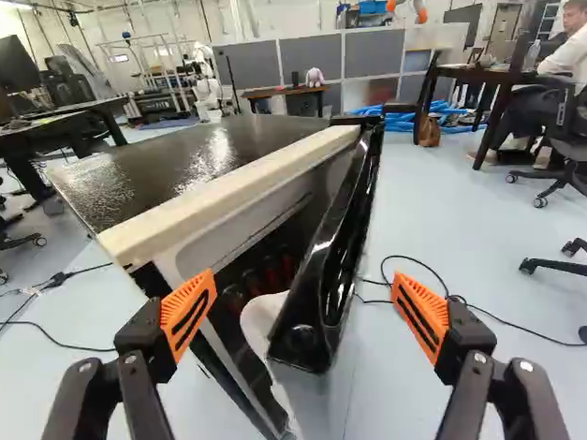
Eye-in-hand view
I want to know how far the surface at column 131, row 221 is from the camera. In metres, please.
approximately 0.22 metres
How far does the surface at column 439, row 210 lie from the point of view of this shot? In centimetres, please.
approximately 154 centimetres
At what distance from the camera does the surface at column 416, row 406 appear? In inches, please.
approximately 26 inches
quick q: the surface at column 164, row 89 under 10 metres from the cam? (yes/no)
yes
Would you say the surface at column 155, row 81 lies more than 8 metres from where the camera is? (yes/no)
no
